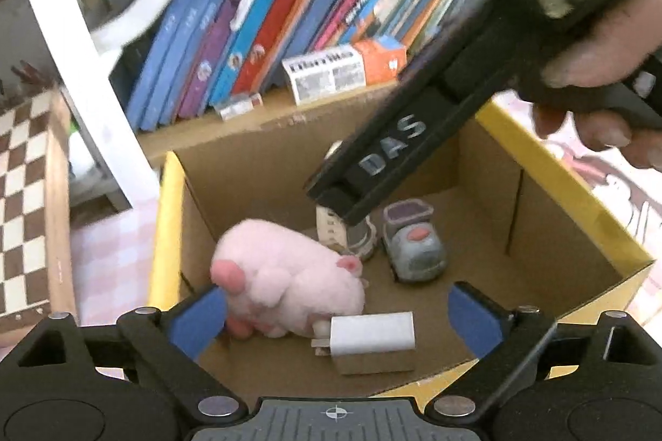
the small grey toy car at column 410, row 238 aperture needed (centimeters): 4.2
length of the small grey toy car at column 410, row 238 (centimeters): 6.5
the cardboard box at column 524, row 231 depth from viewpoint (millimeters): 262
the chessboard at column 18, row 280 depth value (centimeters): 27.7
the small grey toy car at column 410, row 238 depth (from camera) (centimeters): 28.2
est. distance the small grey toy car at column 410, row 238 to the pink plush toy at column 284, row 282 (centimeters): 9.6
